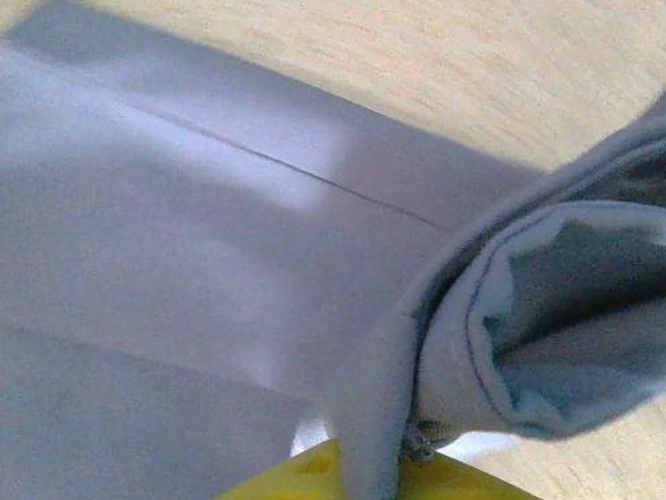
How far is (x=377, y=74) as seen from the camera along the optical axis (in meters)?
0.255

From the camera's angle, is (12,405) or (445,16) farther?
(445,16)

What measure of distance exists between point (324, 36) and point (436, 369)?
0.226m

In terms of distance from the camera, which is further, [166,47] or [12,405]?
[166,47]

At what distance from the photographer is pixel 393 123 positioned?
0.247 metres

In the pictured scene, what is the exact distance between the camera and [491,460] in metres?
0.201

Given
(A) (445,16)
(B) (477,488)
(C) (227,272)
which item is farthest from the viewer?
(A) (445,16)

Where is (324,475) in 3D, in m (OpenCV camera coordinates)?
(-0.001, 0.034, 0.077)

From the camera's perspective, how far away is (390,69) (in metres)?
0.255

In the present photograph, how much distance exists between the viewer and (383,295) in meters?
0.225

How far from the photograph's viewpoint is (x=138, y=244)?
0.245 m

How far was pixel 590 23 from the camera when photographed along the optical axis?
0.819 feet

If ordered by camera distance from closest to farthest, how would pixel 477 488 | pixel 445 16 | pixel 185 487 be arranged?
1. pixel 477 488
2. pixel 185 487
3. pixel 445 16

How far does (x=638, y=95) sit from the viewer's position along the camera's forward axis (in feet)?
0.776

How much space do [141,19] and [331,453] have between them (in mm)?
266

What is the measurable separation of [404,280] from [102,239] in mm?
139

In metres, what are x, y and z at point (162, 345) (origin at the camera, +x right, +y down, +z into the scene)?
(-0.074, 0.041, 0.230)

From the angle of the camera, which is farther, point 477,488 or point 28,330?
point 28,330

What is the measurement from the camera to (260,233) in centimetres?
23.9

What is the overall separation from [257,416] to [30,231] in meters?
0.140

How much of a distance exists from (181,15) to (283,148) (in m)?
0.094

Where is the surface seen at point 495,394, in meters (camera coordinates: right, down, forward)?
(0.021, 0.018, 0.065)

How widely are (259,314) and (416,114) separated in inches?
4.60
